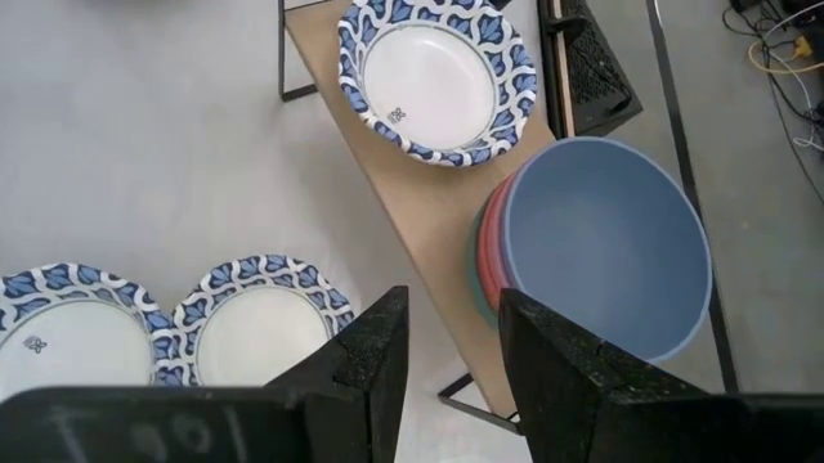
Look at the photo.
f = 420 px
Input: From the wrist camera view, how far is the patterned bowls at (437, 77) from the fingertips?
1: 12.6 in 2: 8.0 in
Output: 1: 12.6 in
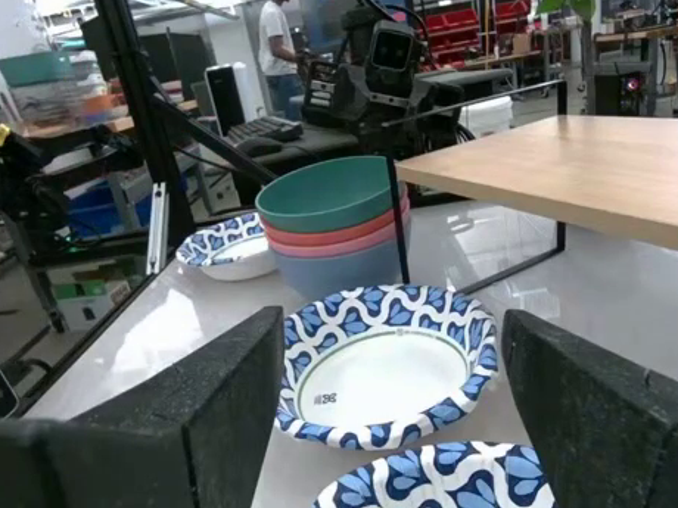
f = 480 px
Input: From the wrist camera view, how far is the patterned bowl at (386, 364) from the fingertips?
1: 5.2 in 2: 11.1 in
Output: 2: 11.1 in
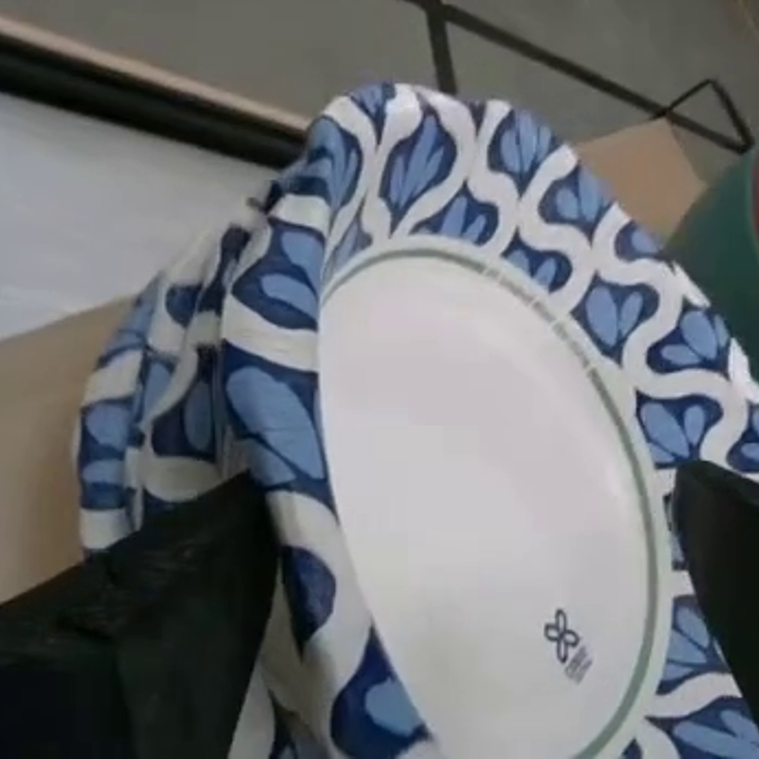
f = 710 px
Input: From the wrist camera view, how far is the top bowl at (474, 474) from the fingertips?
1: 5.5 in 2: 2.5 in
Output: 2: 2.5 in
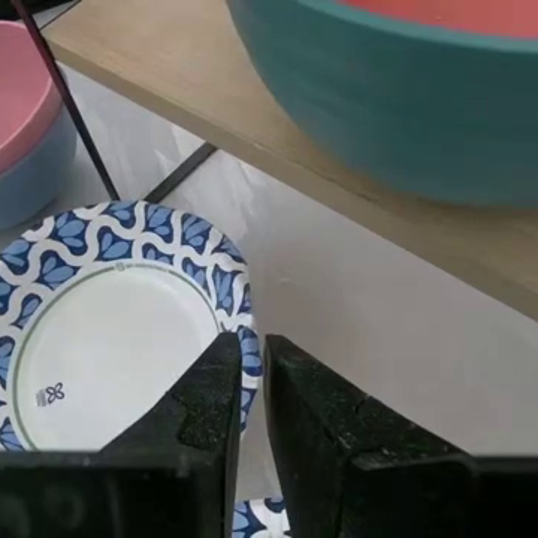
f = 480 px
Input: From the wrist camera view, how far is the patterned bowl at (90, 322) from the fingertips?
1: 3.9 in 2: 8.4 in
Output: 2: 8.4 in
